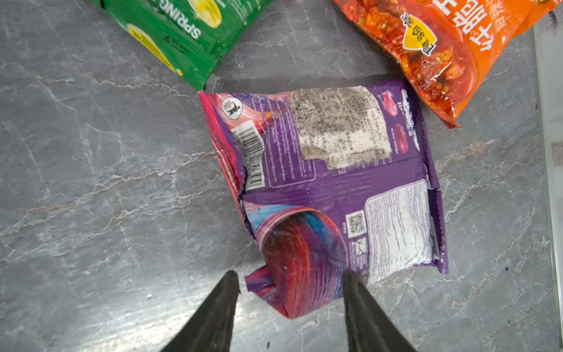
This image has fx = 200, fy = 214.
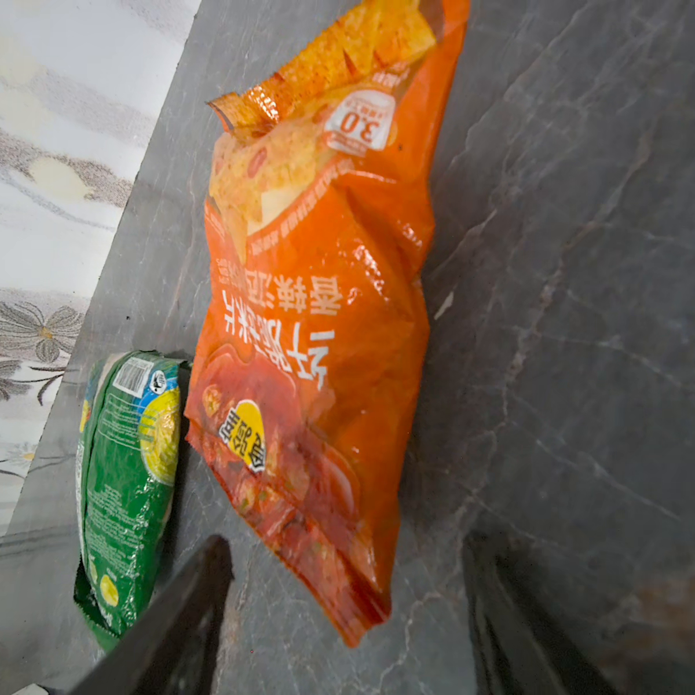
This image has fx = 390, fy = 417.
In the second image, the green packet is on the left.
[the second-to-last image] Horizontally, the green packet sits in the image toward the left.
